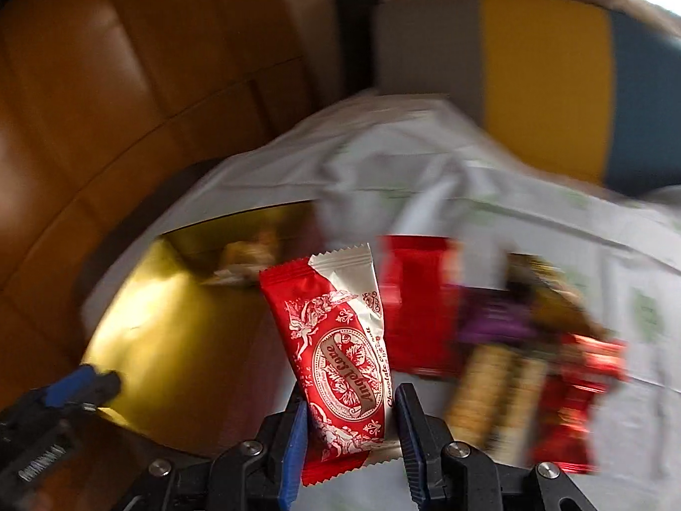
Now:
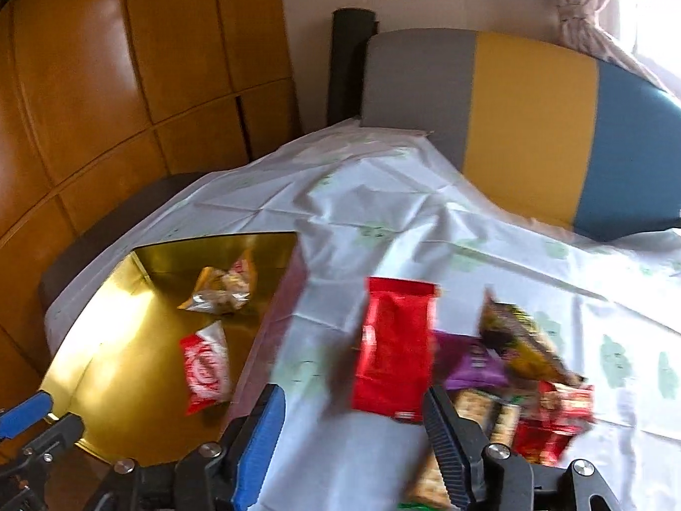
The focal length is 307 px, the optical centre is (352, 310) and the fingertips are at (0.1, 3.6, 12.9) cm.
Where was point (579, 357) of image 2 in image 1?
[608, 310]
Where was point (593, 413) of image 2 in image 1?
[622, 370]
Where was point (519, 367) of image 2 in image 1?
[545, 319]
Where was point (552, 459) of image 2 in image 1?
[582, 419]
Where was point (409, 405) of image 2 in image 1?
[433, 361]
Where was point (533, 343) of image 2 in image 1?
[558, 295]
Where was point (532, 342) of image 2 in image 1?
[557, 294]
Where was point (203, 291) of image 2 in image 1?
[230, 265]
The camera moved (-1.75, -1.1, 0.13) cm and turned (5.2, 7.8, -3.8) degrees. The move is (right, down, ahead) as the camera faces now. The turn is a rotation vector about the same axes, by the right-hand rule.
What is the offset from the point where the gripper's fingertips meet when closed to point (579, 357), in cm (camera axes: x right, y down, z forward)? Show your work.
Same point in image 1: (608, 310)
Lens distortion: too large to triangulate
Depth by eye ≈ 24.1 cm
Right of the camera ≈ 22.6 cm
Down from the camera ≈ 4.7 cm
Offset = (right, down, depth) - fingertips = (22.6, 4.7, 24.1) - (0.1, 3.6, 12.9) = (22.5, 1.1, 11.2) cm
Between the fingers? no
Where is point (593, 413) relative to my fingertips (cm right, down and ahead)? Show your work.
Same point in image 1: (622, 370)
Lens distortion: too large to triangulate
Depth by eye ≈ 18.3 cm
Right of the camera ≈ 19.8 cm
Down from the camera ≈ 8.5 cm
Offset = (right, down, depth) - fingertips = (19.8, 8.5, 18.3) - (0.1, 3.6, 12.9) = (19.7, 4.9, 5.4) cm
Between the fingers? no
